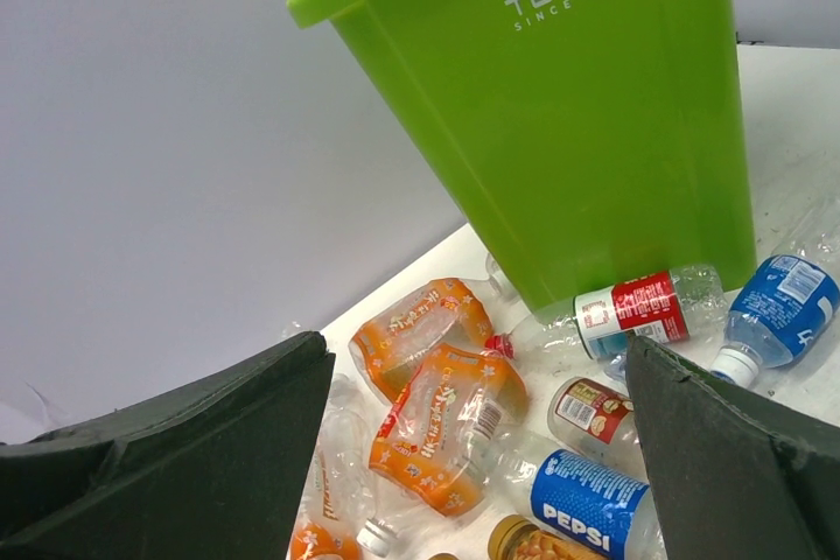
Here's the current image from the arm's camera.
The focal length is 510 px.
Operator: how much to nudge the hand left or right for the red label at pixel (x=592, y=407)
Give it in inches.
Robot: Right by 3.3in
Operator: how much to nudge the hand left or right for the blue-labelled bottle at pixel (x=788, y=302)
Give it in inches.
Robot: Right by 8.9in
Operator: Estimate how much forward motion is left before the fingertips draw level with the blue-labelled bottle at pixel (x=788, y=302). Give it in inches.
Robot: 5.9in
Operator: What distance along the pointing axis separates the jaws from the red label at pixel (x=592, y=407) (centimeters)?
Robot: 9.7cm
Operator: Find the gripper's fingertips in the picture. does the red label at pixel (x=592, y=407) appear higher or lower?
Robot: Lower
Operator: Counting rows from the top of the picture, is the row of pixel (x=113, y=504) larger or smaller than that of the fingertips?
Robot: Larger
